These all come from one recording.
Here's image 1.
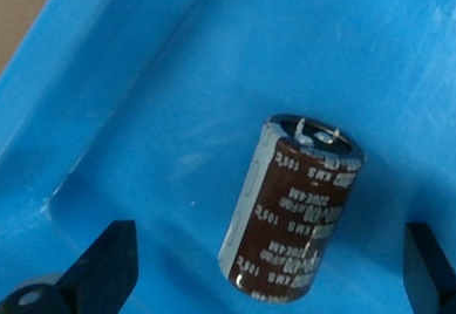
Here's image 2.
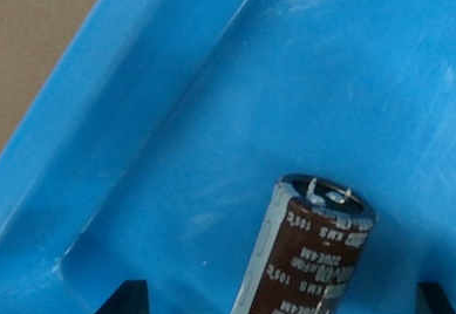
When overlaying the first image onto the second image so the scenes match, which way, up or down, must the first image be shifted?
down
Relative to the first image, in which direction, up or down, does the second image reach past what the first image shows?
up
